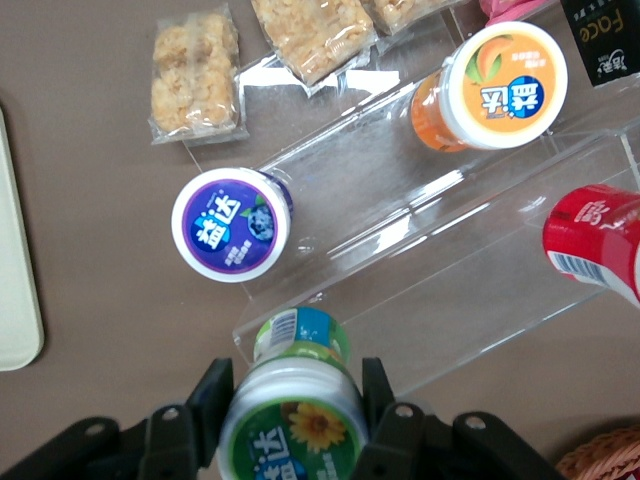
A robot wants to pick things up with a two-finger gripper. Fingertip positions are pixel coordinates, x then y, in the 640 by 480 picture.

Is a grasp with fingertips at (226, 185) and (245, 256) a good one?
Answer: No

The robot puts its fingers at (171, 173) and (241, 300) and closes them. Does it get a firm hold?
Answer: Yes

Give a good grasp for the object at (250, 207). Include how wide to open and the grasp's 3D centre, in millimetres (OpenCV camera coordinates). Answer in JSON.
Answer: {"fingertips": [[209, 155], [274, 281]], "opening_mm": 77, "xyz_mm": [-45, -11, 211]}

